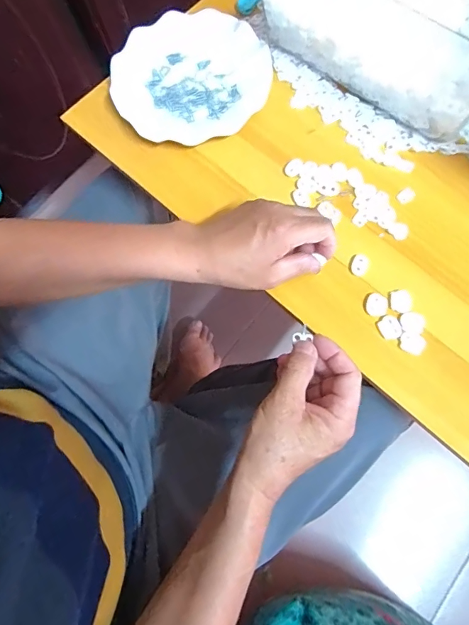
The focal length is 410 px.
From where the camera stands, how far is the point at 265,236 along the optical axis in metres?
0.348

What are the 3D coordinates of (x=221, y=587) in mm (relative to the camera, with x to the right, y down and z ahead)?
(-8, 194, 307)

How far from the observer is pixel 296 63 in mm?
475

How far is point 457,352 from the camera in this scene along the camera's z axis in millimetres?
383

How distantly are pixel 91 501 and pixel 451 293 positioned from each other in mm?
384

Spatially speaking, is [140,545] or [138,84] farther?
[138,84]

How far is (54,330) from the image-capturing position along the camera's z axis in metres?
0.494

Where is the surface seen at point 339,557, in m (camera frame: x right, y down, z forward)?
(0.209, 0.480, 0.835)

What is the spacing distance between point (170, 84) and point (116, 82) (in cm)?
6.4

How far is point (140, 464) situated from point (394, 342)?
0.297 meters

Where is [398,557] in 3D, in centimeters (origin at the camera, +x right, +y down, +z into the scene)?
(33.9, 49.9, 86.7)

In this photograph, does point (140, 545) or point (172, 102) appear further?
point (172, 102)

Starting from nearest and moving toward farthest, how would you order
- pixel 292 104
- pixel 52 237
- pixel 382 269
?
pixel 52 237, pixel 382 269, pixel 292 104

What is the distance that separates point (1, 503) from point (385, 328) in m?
0.344

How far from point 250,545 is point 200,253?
0.759 ft

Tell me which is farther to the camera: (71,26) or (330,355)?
(71,26)

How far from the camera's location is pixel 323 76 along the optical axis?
0.468 m

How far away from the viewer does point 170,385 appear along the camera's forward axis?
76.5 centimetres

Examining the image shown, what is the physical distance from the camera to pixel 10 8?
0.662 metres

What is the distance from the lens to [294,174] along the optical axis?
1.452 ft

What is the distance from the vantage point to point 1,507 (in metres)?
0.295

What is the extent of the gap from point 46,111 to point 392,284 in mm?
778

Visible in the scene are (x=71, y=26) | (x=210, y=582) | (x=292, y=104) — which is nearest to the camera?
(x=210, y=582)
